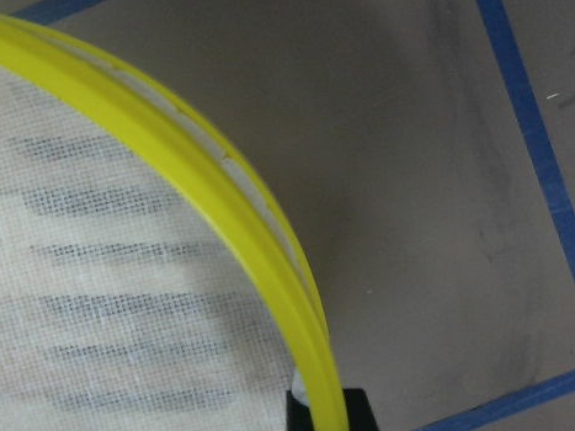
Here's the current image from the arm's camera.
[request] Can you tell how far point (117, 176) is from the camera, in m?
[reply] Depth: 0.147 meters.
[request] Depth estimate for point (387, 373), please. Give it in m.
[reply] Maybe 0.259 meters.
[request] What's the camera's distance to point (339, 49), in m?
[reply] Close to 0.240 meters.
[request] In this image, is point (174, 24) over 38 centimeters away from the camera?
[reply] no
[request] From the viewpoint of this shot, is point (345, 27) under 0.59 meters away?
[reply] yes
